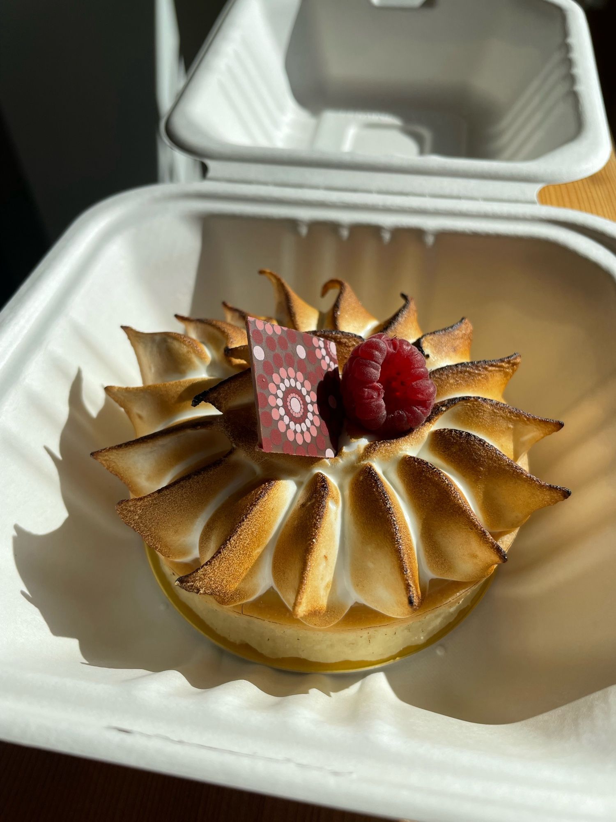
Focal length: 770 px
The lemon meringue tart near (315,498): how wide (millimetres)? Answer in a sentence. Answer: A grasp on the lemon meringue tart near (315,498) requires a jaw opening of about 99 millimetres.
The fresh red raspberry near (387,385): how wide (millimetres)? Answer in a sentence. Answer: A grasp on the fresh red raspberry near (387,385) requires a jaw opening of about 21 millimetres.
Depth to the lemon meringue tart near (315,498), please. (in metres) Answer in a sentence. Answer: Relative to the camera, the lemon meringue tart near (315,498) sits at a depth of 0.154 metres.
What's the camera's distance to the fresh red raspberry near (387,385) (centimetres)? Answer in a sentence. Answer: The z-distance from the camera to the fresh red raspberry near (387,385) is 16.0 centimetres.
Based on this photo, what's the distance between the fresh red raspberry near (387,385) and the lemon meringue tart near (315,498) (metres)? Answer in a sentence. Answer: The lemon meringue tart near (315,498) lies at a distance from the fresh red raspberry near (387,385) of about 0.028 metres.
